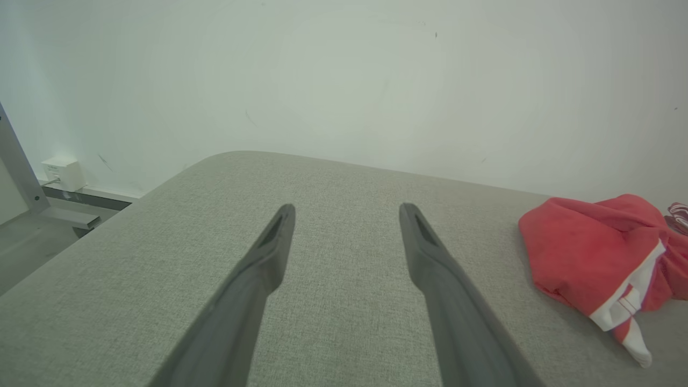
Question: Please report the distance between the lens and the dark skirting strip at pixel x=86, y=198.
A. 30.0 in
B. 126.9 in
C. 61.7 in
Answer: A

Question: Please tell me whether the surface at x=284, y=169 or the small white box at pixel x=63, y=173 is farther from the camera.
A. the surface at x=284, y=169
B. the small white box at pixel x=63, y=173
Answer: B

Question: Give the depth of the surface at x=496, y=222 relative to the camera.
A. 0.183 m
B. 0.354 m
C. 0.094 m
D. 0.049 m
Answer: B

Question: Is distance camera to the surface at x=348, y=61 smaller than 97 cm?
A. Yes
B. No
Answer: A

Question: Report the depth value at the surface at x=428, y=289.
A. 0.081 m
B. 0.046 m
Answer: A

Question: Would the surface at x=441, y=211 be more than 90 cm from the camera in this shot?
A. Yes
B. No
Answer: B

